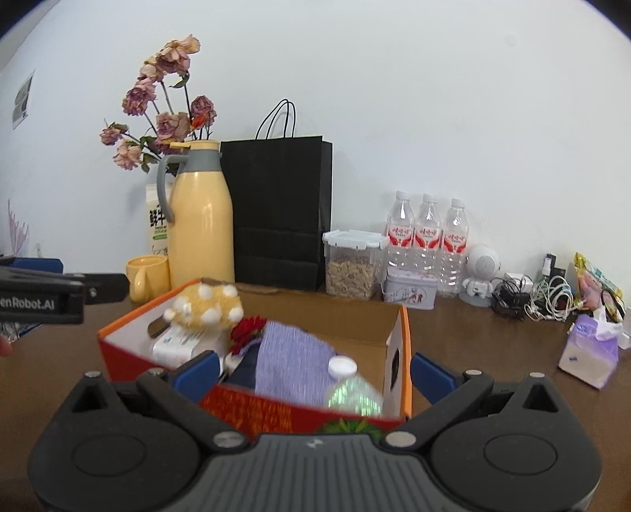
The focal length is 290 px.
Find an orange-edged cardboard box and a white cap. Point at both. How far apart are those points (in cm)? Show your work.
Orange-edged cardboard box: pixel (402, 335), depth ≈ 32.2 cm
White cap: pixel (342, 367), depth ≈ 29.7 cm
Gap across the image ≈ 7.7 cm
Depth gap = 32.2 - 29.7 = 2.5 cm
Distance = √(gap across the image² + depth gap²) = √(7.7² + 2.5²) = 8.1 cm
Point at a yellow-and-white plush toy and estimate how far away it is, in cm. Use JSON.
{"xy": [209, 305], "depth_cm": 31.5}
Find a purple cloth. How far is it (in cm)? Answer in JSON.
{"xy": [292, 358], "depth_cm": 31.2}
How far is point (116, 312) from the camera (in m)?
0.474
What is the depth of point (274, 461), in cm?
5.0
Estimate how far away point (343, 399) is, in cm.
22.2
